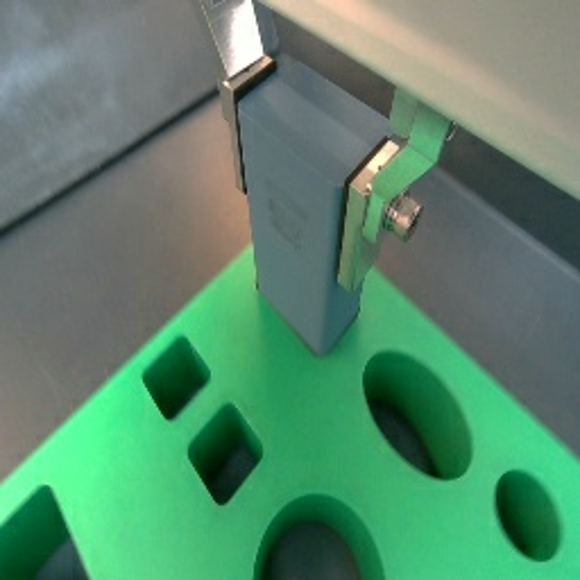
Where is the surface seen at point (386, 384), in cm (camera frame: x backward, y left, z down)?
(-20.2, -5.9, 4.0)

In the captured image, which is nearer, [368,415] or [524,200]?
[368,415]

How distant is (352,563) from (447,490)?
6.1 centimetres

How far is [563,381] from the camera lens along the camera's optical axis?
226 mm

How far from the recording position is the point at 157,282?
260 mm

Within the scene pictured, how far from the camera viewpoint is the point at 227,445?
0.630 ft

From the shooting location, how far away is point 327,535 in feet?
0.610

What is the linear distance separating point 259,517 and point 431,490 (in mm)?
75

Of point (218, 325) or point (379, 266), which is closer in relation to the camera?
point (218, 325)

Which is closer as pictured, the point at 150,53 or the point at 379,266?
the point at 379,266

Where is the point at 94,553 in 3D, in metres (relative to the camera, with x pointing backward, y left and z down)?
(-0.142, 0.077, 0.080)

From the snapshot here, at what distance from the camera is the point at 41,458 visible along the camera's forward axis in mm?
158

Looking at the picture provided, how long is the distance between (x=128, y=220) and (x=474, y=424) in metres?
0.263

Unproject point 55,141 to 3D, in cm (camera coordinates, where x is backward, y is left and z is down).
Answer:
(-29.2, 19.0, -9.3)

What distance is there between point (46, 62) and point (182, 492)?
0.292m

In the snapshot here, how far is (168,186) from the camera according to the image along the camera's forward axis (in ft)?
0.991

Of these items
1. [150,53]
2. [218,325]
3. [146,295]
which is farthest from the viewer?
[150,53]

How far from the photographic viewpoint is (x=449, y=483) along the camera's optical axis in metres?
0.153

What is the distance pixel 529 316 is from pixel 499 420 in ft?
0.373

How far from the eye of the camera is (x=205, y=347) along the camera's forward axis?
18.2 centimetres

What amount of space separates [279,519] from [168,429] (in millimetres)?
60

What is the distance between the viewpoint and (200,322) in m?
0.188

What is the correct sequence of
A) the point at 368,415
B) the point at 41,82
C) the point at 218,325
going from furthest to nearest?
the point at 41,82 > the point at 218,325 > the point at 368,415
